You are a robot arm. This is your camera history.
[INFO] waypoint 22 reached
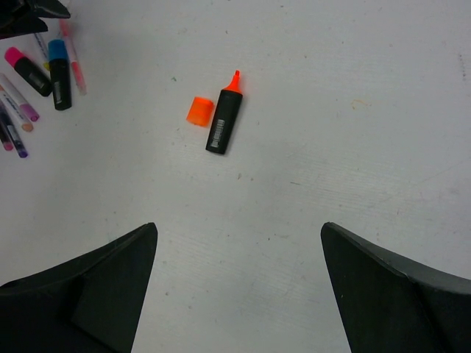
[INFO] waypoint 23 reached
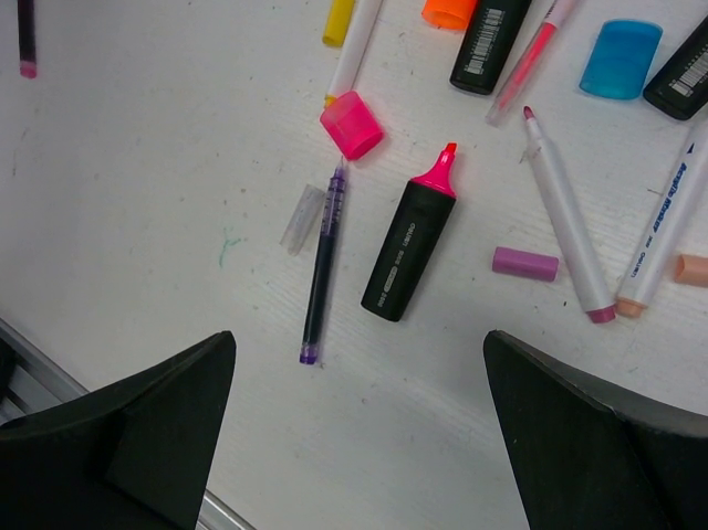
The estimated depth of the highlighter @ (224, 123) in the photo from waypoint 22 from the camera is 33 centimeters.
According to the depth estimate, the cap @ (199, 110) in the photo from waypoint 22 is 34 centimeters from the camera.
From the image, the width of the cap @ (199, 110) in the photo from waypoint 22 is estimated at 3 centimeters.
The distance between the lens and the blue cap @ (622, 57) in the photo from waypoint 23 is 20 centimeters.
